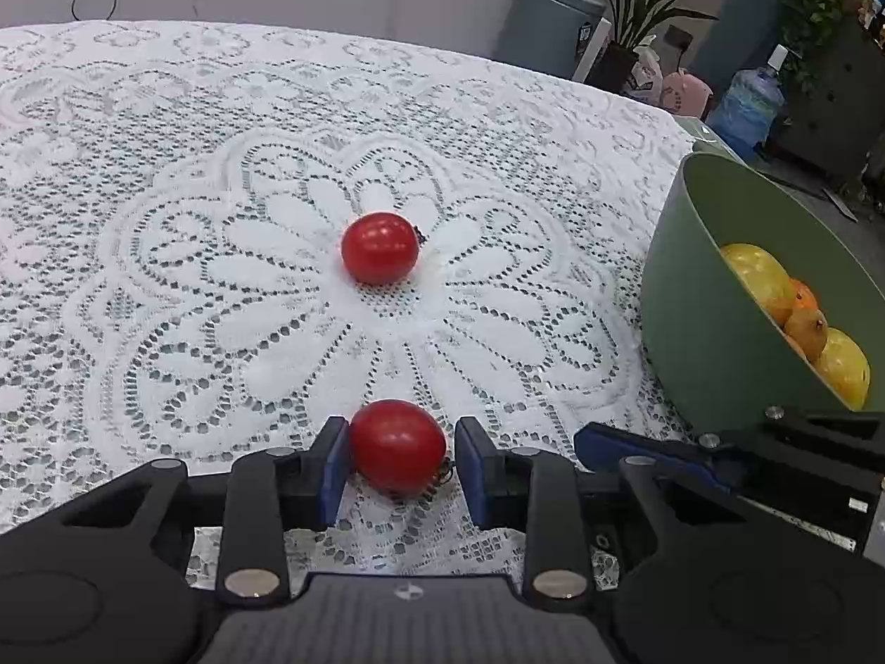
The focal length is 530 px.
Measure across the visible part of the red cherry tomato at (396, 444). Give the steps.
Actual span ≈ 2.8 cm
Endpoints: (389, 492), (403, 401)
Apparent span = √((403 - 389)² + (492 - 401)²) = 92 px
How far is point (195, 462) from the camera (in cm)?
15.0
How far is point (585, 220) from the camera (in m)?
0.312
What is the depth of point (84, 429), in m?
0.144
